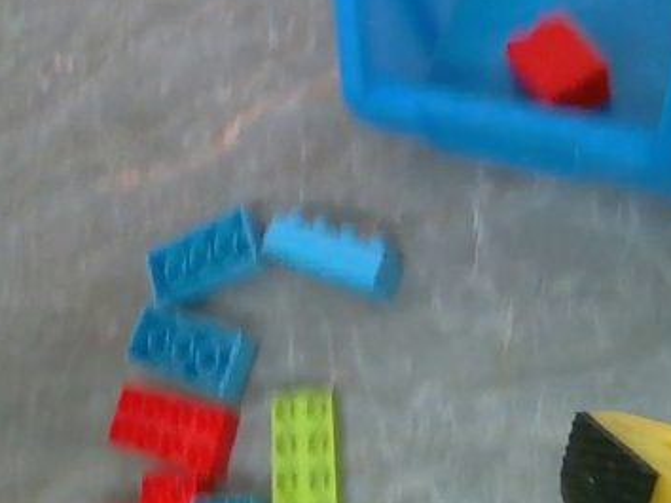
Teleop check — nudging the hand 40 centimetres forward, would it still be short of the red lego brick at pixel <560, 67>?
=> No
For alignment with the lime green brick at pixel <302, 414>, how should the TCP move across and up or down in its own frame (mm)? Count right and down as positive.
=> 27, 189
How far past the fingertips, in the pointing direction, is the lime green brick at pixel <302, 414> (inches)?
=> 7.8
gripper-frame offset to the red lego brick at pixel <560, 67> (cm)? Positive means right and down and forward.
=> 14.6, 3.6, 26.0
